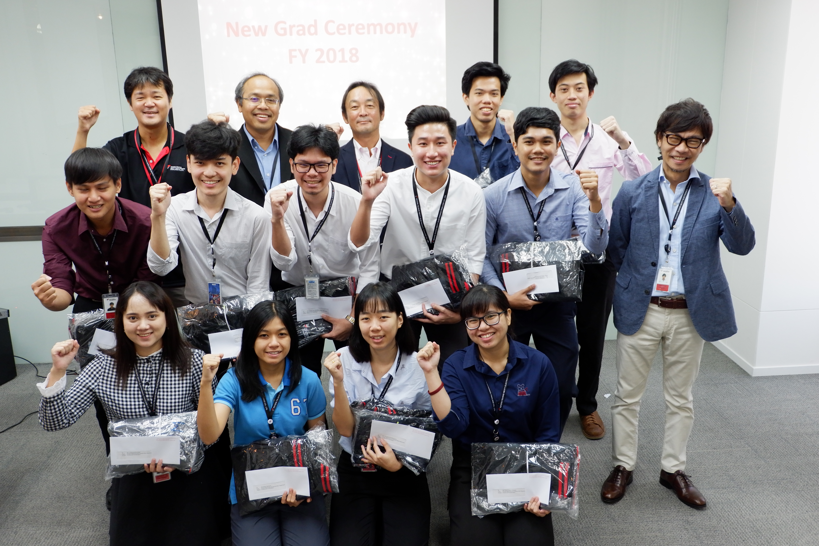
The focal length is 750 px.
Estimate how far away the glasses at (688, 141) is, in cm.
281.3
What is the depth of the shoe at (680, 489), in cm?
320.1
